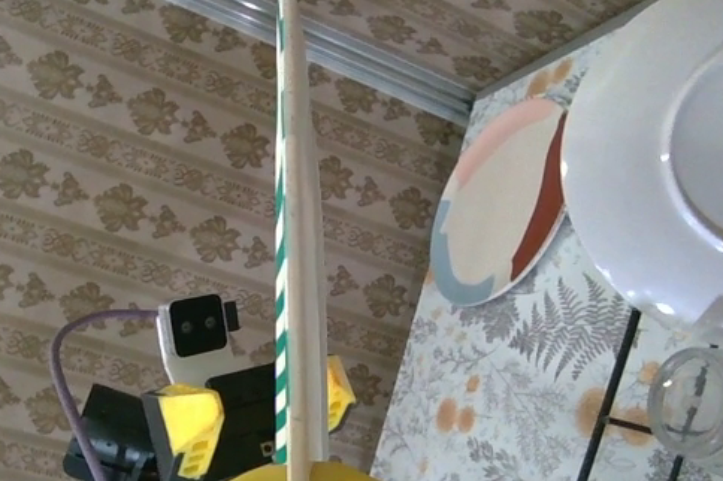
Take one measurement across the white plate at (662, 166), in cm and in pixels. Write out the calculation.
Real span: about 16.7 cm
Edges: (662, 0), (662, 320)
Span in the image = 320 - 0 = 320 px
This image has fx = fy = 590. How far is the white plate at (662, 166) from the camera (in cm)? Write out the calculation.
Depth = focal length * real span / span in the image = 590 * 16.7 / 320 = 30.8 cm
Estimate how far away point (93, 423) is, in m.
0.43
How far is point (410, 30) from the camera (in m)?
0.79
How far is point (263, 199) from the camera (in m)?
0.84
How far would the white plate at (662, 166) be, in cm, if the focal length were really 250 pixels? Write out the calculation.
Depth = focal length * real span / span in the image = 250 * 16.7 / 320 = 13.0 cm
